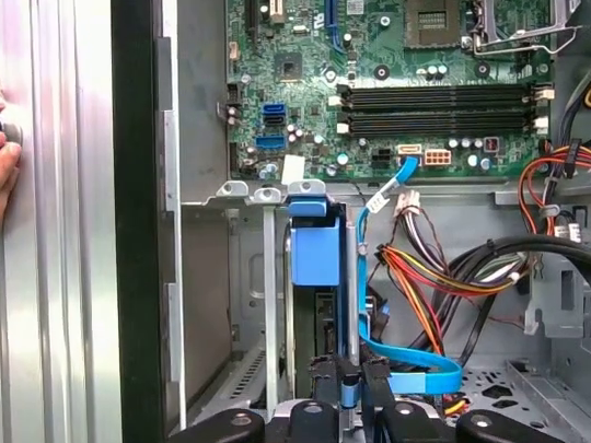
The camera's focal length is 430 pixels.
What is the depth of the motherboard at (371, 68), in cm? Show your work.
Real span ~ 24.6 cm
Endpoints: (228, 68), (552, 68)
Span in pixels = 552 - 228 = 324 px
Depth = focal length * real span / span in pixels = 430 * 24.6 / 324 = 32.6 cm
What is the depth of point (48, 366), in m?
0.377
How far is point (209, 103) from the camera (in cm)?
31.0
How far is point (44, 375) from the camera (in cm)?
37.7
